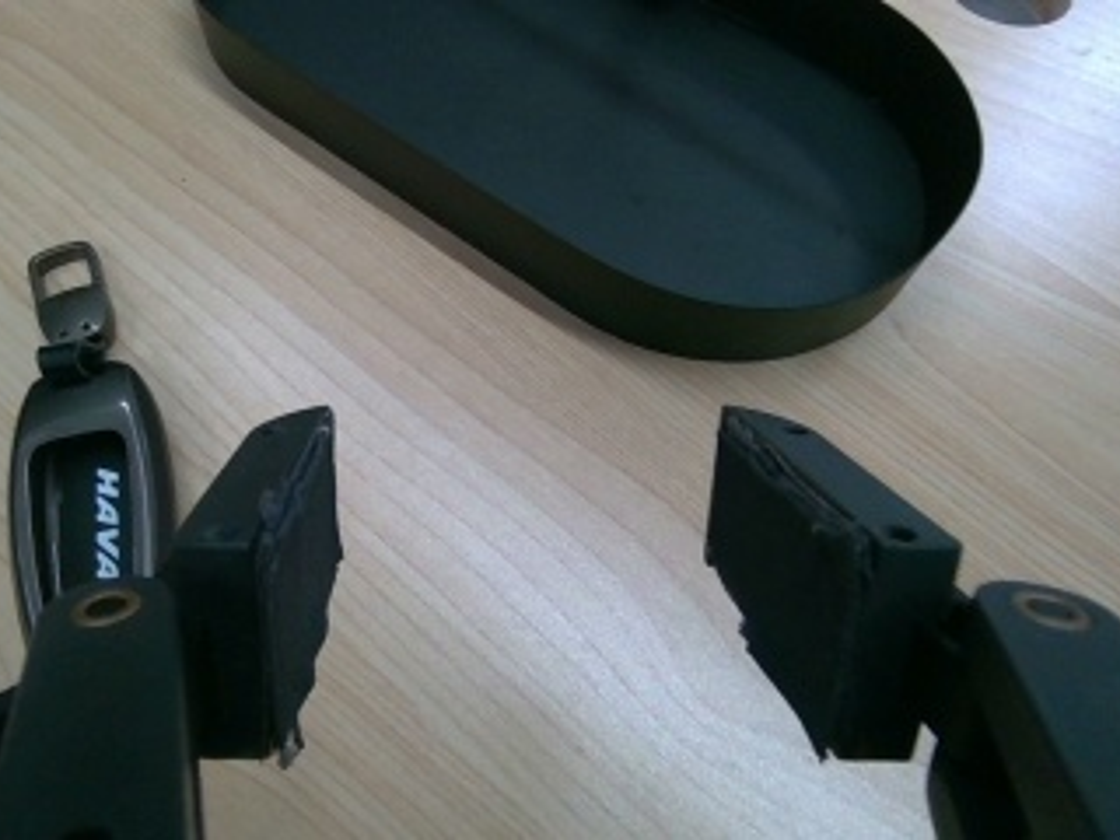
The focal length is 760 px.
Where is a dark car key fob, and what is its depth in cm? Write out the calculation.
Pixel: (89, 474)
Edge pixels: (15, 437), (162, 437)
Apparent span = 162 - 15 = 147 px
True span ≈ 3.8 cm
Depth = focal length × true span / apparent span = 760 × 3.8 / 147 = 19.6 cm
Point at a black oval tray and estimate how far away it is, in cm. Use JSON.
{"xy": [701, 159], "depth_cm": 26.5}
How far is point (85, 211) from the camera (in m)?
0.257
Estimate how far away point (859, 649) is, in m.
0.070
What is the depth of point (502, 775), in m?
0.182
